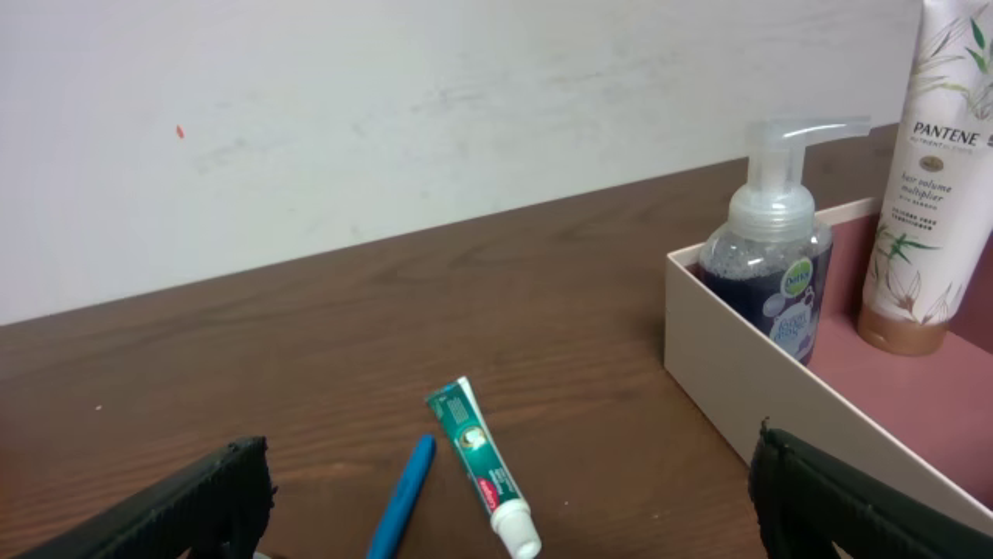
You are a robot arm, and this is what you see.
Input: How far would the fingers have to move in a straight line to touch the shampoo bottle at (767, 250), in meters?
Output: 0.23 m.
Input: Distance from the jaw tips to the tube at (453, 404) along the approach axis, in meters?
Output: 0.19 m.
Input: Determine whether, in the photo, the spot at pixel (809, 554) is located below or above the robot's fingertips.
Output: Below.
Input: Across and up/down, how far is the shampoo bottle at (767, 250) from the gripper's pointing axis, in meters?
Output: Right by 0.14 m, down by 0.03 m.
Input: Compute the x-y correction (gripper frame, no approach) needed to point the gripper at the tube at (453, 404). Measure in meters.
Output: Left by 0.03 m, down by 0.15 m.
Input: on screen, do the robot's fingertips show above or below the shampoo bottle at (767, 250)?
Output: Below.
